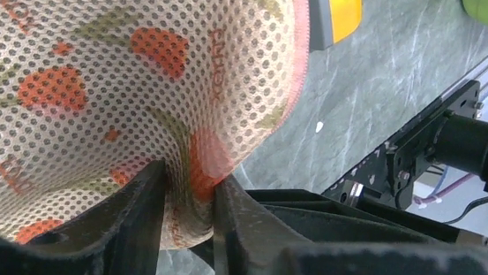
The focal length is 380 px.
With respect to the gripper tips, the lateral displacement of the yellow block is 10 centimetres to the right.
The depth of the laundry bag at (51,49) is 12 centimetres.
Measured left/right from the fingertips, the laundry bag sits 4 centimetres to the left.
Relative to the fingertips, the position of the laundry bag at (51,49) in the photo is higher.
